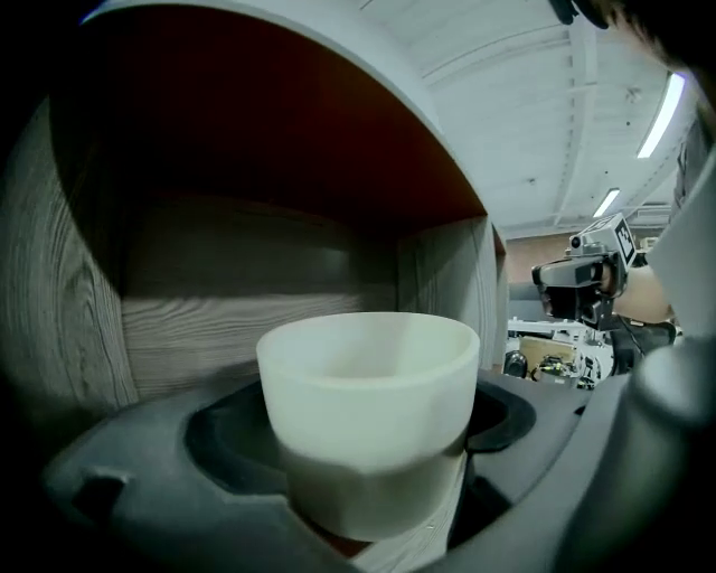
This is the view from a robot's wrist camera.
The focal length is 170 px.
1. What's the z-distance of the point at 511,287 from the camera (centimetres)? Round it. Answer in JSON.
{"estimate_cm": 175}
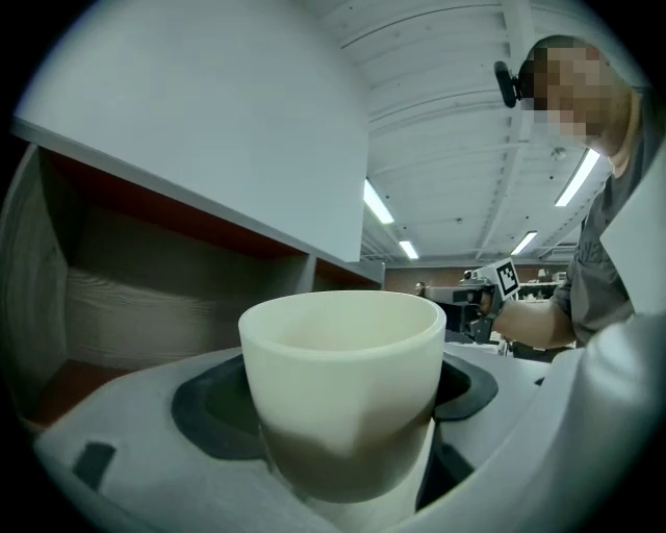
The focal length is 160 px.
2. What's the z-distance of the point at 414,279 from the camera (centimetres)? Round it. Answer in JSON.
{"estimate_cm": 479}
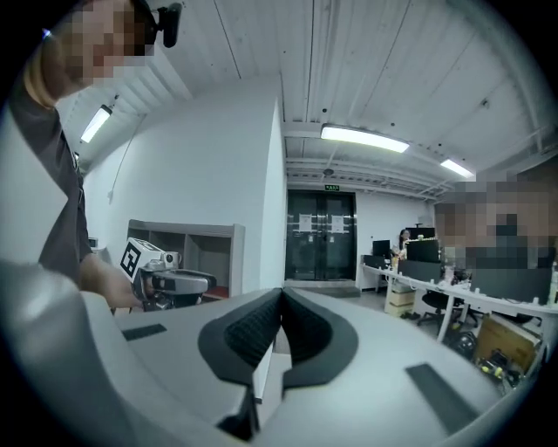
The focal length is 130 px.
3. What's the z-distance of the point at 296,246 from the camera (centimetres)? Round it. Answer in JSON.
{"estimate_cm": 348}
